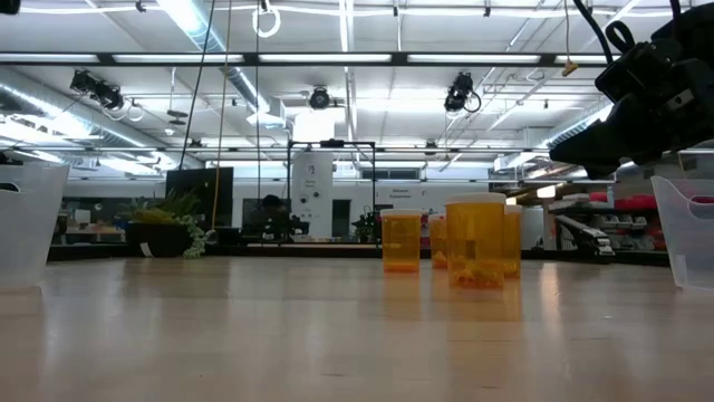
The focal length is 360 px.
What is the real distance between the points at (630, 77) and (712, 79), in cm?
8.9
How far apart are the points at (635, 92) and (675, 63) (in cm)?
8.6
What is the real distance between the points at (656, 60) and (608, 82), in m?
0.05
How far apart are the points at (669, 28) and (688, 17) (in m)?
0.02
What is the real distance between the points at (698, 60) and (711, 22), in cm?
11.6
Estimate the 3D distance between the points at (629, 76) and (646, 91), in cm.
2.4
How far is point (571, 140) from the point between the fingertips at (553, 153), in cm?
2.1
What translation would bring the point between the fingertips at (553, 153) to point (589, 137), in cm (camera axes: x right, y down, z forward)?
2.5, -1.3, -2.0
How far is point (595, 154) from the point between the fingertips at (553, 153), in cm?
3.7
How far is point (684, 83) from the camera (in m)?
0.30
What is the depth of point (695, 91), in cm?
29.0
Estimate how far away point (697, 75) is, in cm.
29.3
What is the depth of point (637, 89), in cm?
37.7
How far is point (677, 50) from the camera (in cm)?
35.0
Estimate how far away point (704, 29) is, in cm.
36.3
